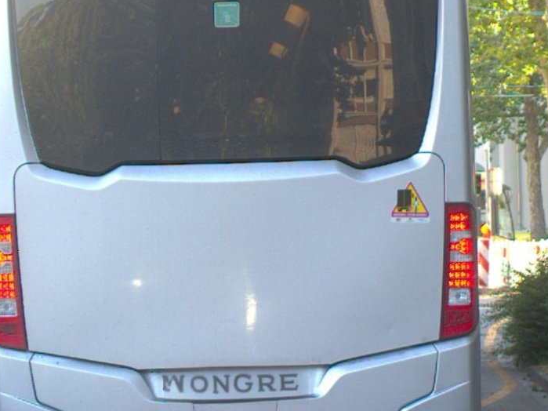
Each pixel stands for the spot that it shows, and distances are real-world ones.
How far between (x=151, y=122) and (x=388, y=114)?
1.15 m

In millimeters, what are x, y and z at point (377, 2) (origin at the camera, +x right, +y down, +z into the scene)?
(505, -983, 13143)

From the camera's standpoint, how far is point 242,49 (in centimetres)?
1307

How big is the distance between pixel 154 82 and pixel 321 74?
0.82 meters

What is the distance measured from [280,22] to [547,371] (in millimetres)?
13595

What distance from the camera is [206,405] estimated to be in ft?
42.9

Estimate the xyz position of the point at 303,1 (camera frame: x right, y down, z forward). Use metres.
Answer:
(0.14, -0.98, 13.09)

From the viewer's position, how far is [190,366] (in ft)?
42.9

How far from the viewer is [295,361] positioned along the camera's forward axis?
43.0 feet

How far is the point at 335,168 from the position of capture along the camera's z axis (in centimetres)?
1308

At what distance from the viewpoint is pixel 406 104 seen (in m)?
13.1

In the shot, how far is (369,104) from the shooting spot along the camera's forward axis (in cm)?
1312

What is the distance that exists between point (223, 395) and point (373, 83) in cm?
167

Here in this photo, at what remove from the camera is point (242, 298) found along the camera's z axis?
13096 millimetres

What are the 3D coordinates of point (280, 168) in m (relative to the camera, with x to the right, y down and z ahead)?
(0.03, -0.18, 13.07)

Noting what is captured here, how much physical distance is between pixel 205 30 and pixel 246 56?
0.24 metres

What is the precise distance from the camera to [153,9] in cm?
1306

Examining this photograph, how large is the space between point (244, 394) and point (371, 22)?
1.90 metres
